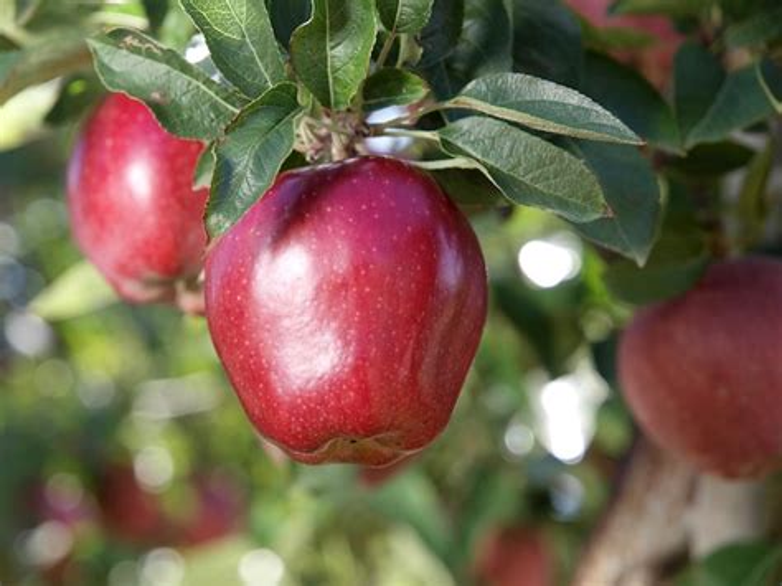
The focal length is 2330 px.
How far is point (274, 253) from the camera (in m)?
0.619
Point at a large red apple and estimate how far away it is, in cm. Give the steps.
Position in the image: (347, 309)
Opposite edges: (334, 461), (363, 157)
Apparent span = √((363 − 334)² + (461 − 157)²) = 305 px
Real span ≈ 8.1 cm
Distance from the camera = focal length × real span ÷ apparent span = 2330 × 8.1 ÷ 305 = 61.9 cm
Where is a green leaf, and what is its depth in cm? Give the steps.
Position in the image: (543, 108)
Opposite edges: (466, 88), (640, 141)
Apparent span = √((640 − 466)² + (141 − 88)²) = 182 px
Real span ≈ 4.8 cm
Distance from the camera = focal length × real span ÷ apparent span = 2330 × 4.8 ÷ 182 = 61.5 cm
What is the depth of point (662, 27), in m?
0.803
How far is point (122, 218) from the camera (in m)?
0.777
